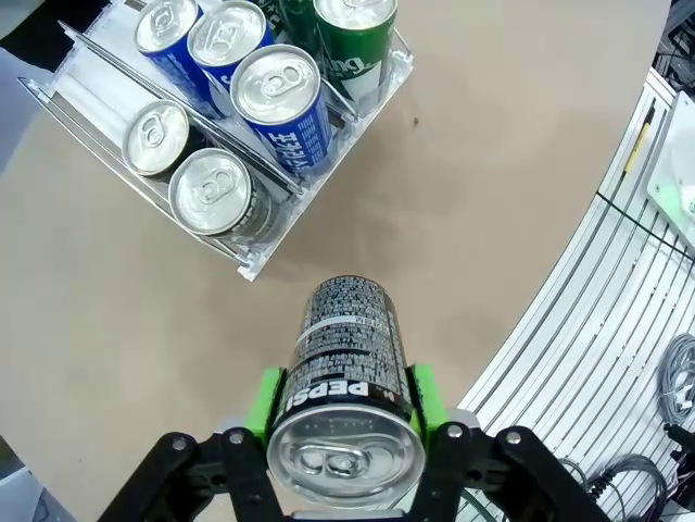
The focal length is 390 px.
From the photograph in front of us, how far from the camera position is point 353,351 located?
0.422 feet

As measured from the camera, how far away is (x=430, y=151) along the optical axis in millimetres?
343

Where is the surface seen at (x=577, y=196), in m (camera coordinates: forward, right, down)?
(0.339, 0.226, -0.067)

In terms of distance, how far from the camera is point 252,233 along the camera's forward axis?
0.271m

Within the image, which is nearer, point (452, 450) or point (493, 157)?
point (452, 450)

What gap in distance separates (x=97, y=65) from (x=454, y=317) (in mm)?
477

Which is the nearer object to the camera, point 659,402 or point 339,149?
point 339,149

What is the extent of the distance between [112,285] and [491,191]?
38.3cm

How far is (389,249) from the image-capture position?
34.3 cm

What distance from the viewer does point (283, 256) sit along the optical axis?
0.344 m

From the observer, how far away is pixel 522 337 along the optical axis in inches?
18.43

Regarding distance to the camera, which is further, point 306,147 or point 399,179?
point 399,179

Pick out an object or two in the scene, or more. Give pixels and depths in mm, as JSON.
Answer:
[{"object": "dark Pepsi can", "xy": [345, 376], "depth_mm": 114}]

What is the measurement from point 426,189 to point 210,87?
204mm

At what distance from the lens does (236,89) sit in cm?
20.3

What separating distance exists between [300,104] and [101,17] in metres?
0.383

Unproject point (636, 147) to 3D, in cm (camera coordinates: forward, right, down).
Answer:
(47.1, 44.6, -18.0)

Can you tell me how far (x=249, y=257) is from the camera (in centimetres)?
32.9
